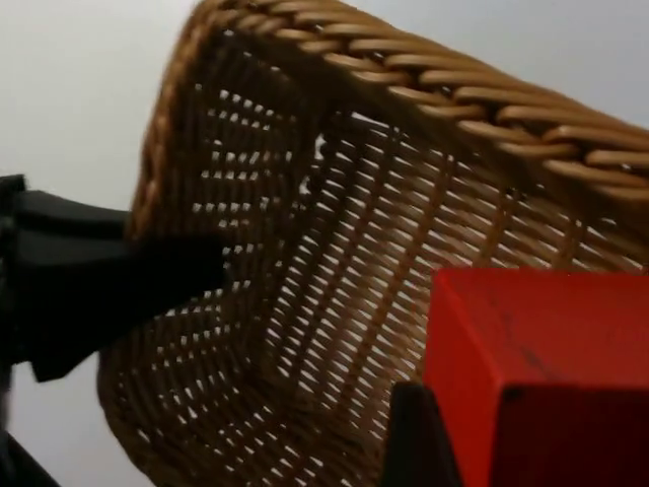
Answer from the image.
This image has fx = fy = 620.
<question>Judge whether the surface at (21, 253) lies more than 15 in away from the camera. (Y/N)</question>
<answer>N</answer>
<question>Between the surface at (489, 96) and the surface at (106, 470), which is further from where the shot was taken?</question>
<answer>the surface at (106, 470)</answer>
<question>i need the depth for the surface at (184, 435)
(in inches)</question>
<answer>10.8 in</answer>
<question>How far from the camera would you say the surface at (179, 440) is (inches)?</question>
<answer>10.7 in</answer>
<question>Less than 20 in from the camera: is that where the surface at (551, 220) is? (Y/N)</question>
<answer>Y</answer>
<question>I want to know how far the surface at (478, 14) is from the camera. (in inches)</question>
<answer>13.5 in</answer>
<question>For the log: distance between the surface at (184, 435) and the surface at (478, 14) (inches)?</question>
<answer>10.5 in</answer>
